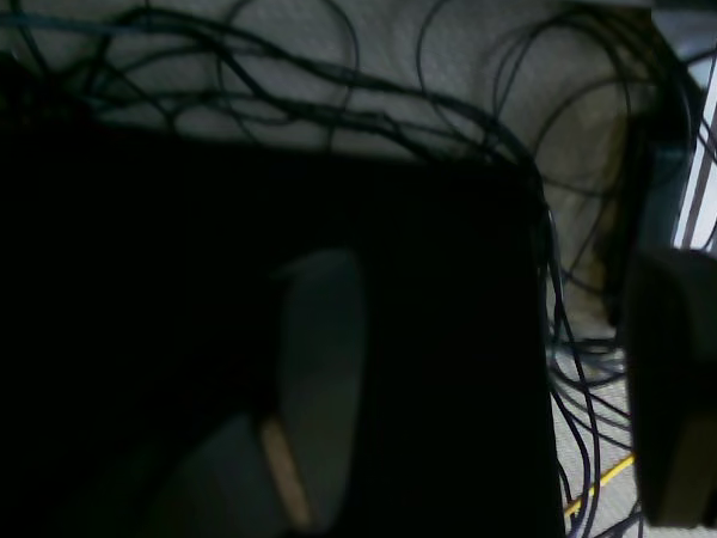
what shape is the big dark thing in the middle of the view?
it looks roughly rectangular, with a straight top edge and a straight right side.

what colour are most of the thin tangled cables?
most of them look black.

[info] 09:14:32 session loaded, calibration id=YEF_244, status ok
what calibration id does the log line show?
the calibration id is YEF_244.

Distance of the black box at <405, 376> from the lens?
35.2 centimeters.

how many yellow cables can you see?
just one

